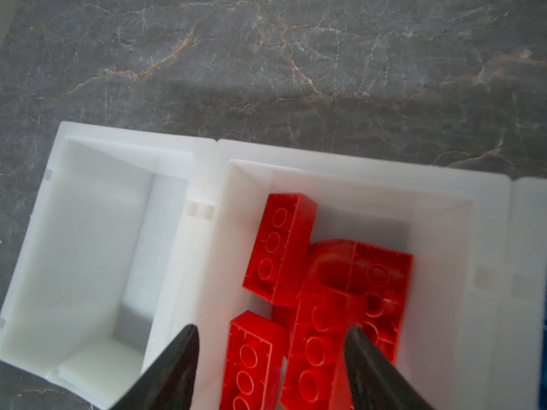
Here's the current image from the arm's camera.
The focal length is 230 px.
**Order point [293, 22] and point [471, 23] by distance to the camera: which is closest?
[A] point [293, 22] [B] point [471, 23]**
B

**Assess if point [532, 291] is at a larger distance from the camera than point [5, 272].
[A] No [B] Yes**
A

**Using depth, how far is point [35, 253] from point [532, 291]?
[A] 24.4 cm [B] 52.8 cm**
A

**How far would I have to move to get from point [125, 303] to point [471, 23] in a straight line?
[A] 34.7 cm [B] 71.6 cm [C] 147.5 cm [D] 303.9 cm**
A

**How far away does point [125, 303] sit from the point where this was shot?
[A] 20.7 cm [B] 37.9 cm**
A

**What's the distance from my viewpoint to point [265, 14]?
[A] 21.7 cm [B] 46.4 cm**
A

**Find the distance between point [35, 253] and the camera.
[A] 7.1 cm [B] 14.5 cm**
B

